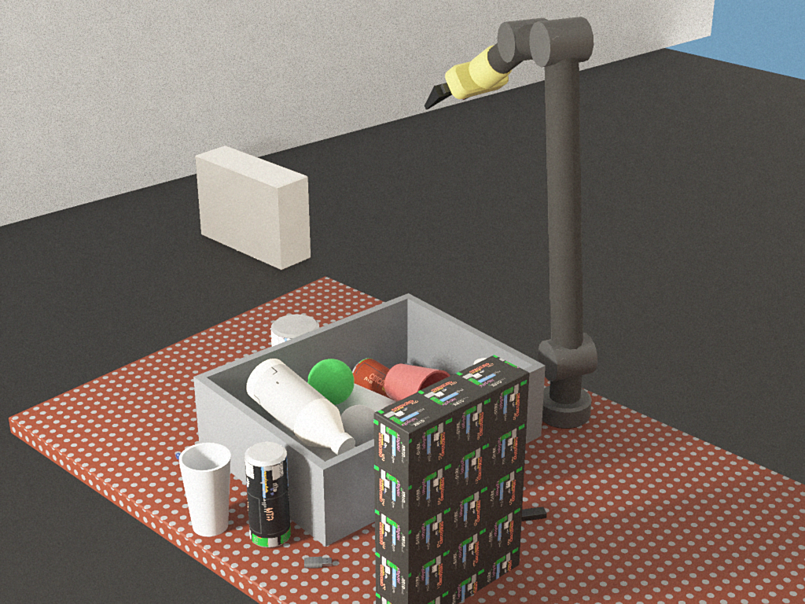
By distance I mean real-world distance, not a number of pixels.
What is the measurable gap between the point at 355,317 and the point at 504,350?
243 millimetres

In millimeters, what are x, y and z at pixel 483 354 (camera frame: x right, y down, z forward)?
(120, 78, 1925)

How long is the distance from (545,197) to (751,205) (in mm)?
739

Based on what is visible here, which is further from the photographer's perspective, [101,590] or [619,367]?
[619,367]

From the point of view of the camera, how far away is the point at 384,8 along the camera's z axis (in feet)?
17.158

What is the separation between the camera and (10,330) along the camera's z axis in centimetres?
381.9

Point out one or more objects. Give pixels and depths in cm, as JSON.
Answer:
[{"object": "plug", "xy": [534, 513], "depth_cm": 171.5}]

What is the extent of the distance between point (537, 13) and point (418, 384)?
4.305 metres

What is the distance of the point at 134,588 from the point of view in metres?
2.785

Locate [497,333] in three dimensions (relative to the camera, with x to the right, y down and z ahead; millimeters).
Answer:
(280, 94, 3803)

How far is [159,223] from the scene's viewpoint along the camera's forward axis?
4.515 m

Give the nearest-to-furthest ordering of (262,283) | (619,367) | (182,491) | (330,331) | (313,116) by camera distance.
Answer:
1. (182,491)
2. (330,331)
3. (619,367)
4. (262,283)
5. (313,116)

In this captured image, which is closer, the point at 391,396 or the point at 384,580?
the point at 384,580

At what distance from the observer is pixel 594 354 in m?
1.882

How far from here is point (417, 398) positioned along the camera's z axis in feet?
4.763

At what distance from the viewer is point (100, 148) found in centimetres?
463.4

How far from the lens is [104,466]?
182.8 centimetres

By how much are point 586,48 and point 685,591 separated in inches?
28.44
